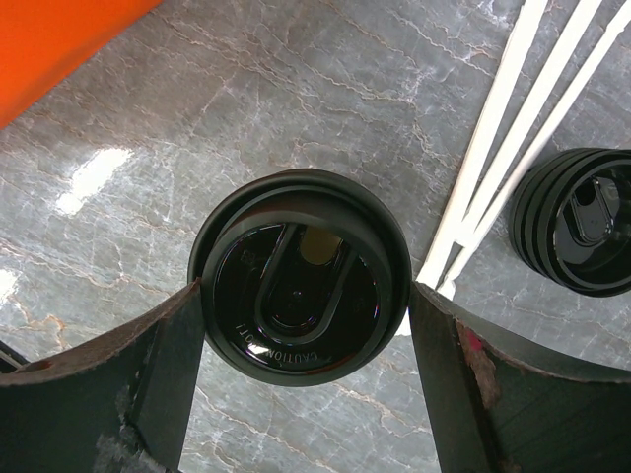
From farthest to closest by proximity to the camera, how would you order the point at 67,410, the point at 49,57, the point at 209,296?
the point at 49,57 → the point at 209,296 → the point at 67,410

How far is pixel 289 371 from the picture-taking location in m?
0.152

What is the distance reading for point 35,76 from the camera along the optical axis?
227mm

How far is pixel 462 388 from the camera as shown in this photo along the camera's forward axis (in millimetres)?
93

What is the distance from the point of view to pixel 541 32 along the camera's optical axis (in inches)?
9.77

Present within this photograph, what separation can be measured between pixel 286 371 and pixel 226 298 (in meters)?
0.038

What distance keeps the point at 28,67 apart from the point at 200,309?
0.645 ft

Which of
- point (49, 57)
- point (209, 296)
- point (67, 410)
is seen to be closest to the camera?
point (67, 410)

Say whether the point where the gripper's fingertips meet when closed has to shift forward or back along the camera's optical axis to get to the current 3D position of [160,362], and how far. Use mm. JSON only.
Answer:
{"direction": "back", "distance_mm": 52}

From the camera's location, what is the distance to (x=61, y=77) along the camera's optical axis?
0.238 metres

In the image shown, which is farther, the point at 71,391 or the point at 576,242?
the point at 576,242

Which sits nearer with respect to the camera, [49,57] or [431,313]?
[431,313]

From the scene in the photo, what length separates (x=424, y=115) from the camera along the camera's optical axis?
0.258 m

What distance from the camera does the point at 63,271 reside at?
27.0cm

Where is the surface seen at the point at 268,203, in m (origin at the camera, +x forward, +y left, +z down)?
(0.141, 0.016, -0.012)

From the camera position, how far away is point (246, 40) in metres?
0.241

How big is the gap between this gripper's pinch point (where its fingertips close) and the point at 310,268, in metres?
0.009

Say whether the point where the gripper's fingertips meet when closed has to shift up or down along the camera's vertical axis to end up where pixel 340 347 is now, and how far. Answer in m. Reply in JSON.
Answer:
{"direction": "down", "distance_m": 0.022}

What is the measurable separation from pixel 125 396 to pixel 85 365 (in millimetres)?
12

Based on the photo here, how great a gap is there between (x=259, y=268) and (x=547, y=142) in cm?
23.1

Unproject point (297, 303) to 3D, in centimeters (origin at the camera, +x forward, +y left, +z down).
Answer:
(15.3, 0.7, 2.6)

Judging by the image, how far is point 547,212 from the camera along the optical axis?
0.224 m

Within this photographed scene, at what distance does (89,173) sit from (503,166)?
0.281 metres

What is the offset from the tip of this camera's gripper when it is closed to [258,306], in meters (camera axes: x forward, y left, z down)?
(-0.001, 0.019, 0.006)

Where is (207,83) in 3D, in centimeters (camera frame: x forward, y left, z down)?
(24.5, 6.8, -9.9)

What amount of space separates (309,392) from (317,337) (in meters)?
0.176

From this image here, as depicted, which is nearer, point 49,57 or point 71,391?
point 71,391
